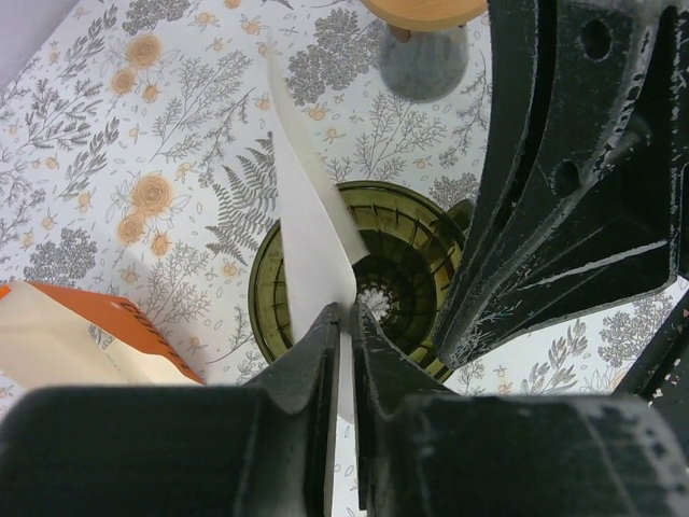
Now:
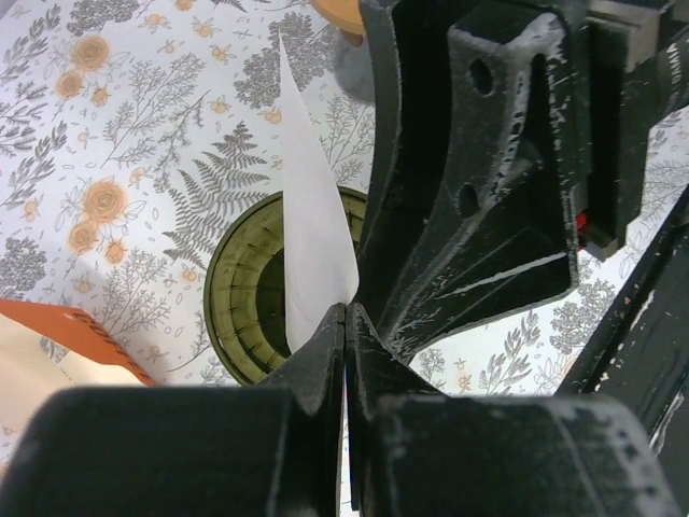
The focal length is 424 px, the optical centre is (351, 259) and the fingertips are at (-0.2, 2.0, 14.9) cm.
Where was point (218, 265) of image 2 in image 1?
[263, 261]
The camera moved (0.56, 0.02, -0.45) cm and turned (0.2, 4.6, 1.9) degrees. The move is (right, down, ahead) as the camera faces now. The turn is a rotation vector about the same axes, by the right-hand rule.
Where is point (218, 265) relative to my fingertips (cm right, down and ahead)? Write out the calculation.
Match in image 1: (263, 261)
Lens distortion: small
With the camera's turn undone = (263, 261) rotated by (-0.2, -4.6, -1.9) degrees = (227, 266)
Shift in x = 227 − 218 = 9 px, too small to triangulate
Depth ≈ 20.3 cm
Right of the camera = (x − centre x) × depth ÷ focal length = (218 − 351) × 20.3 ÷ 424 = -6.4 cm
Down from the camera = (y − centre y) × depth ÷ focal length = (265 − 259) × 20.3 ÷ 424 = 0.3 cm
Offset = (right, down, depth) − fingertips = (-6.4, 0.3, 20.3) − (-0.2, 2.0, 14.9) = (-6.2, -1.7, 5.4) cm
Between the fingers? no
